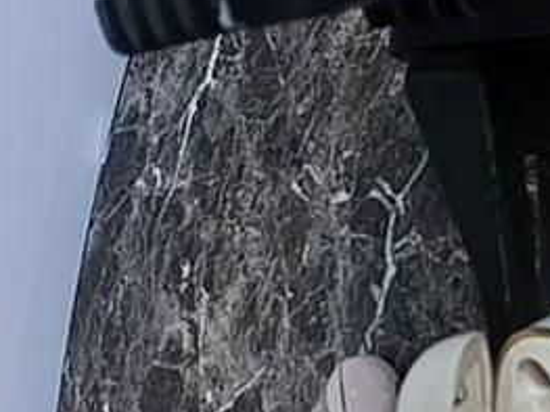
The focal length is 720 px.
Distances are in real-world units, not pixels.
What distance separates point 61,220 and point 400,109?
405mm

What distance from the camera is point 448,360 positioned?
0.407 ft

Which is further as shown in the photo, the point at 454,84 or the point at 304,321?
the point at 304,321

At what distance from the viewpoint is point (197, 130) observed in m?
0.625

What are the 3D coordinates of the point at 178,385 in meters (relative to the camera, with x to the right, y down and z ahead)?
(-0.079, 0.142, 0.560)

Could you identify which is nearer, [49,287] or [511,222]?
[511,222]

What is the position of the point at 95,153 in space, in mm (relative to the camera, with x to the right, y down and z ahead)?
(-193, -55, 753)

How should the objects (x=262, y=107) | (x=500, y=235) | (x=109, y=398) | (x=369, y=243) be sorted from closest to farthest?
(x=500, y=235) < (x=369, y=243) < (x=262, y=107) < (x=109, y=398)

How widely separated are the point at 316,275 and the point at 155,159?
0.238 metres

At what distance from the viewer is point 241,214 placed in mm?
556

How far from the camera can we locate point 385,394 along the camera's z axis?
16.00 inches

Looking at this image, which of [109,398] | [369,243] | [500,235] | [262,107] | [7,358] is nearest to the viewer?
[500,235]

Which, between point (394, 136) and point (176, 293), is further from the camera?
point (176, 293)

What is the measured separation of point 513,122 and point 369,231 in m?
0.337

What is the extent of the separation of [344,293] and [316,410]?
0.080 metres

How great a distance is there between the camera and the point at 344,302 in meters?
0.465

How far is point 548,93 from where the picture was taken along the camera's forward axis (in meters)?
0.139

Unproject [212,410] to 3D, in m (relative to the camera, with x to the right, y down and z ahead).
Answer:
(-0.050, 0.153, 0.526)

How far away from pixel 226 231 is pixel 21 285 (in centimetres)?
26.2

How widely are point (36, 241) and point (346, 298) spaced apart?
379 millimetres

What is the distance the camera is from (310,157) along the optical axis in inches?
20.43

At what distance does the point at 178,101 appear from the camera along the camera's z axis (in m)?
0.658

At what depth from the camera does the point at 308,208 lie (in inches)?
20.03
